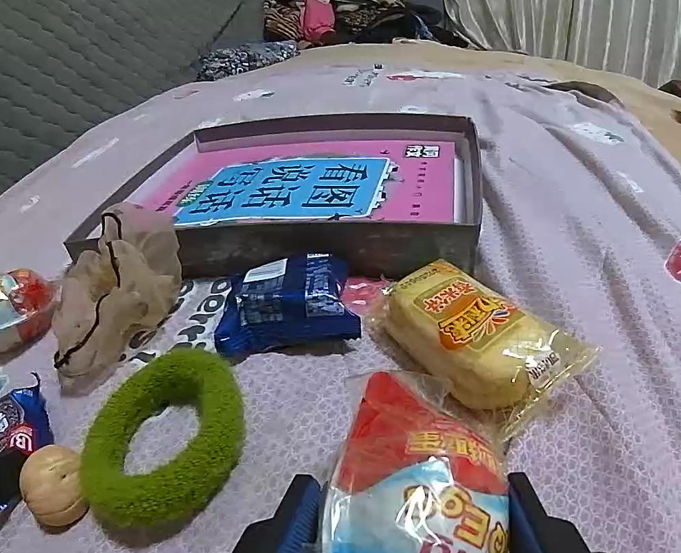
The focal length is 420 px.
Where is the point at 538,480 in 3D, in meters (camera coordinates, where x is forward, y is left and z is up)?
(0.117, -0.066, -0.067)

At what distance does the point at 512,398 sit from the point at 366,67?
0.81 m

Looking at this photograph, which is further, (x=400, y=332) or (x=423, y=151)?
(x=423, y=151)

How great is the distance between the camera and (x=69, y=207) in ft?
1.36

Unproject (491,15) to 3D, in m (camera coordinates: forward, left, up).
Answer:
(2.035, -0.772, 1.601)

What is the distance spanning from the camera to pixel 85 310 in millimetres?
212

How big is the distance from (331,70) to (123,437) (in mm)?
807

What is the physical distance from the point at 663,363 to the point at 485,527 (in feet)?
0.46

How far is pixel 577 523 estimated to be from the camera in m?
0.10

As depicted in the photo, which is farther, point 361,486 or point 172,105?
point 172,105

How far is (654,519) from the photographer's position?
0.09 m

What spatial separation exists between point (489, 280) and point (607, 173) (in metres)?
0.22

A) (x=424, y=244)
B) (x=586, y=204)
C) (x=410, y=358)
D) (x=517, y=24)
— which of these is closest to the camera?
(x=410, y=358)

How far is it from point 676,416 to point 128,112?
0.95m

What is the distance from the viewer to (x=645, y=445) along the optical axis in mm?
119

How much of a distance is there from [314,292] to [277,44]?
57.95 inches

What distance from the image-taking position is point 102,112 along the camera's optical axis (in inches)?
33.32

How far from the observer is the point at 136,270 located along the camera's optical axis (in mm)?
202

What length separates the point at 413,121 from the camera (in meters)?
0.40

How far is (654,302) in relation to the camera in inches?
7.34

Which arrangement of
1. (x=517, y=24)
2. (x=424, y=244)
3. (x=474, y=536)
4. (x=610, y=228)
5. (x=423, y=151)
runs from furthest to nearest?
(x=517, y=24) → (x=423, y=151) → (x=610, y=228) → (x=424, y=244) → (x=474, y=536)

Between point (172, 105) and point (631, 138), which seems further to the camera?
point (172, 105)

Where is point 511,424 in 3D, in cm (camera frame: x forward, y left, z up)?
(13.6, -6.1, -5.2)
